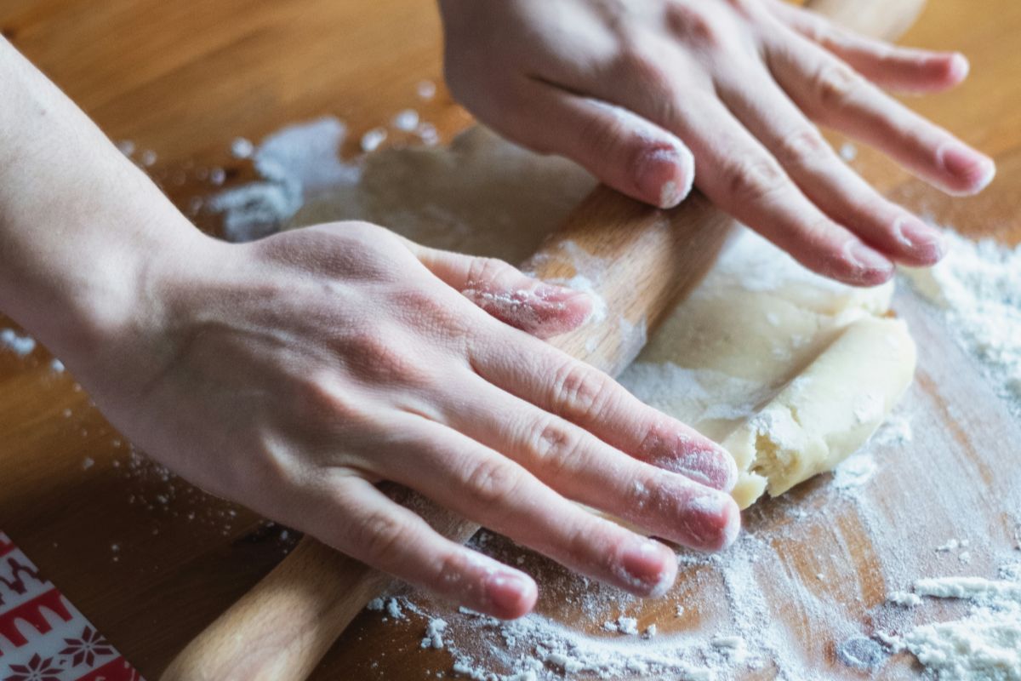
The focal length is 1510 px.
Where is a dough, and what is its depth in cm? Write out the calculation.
Pixel: (709, 347)
Endpoints: (372, 158), (882, 419)
Apparent size = √((882 - 372)² + (419 - 158)²) = 573 px
Physical size ≈ 17.0 cm
Depth = focal length · physical size / apparent size = 1510 · 17.0 / 573 = 44.8 cm
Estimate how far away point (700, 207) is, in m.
0.44
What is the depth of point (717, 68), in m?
0.46
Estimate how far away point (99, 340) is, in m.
0.38
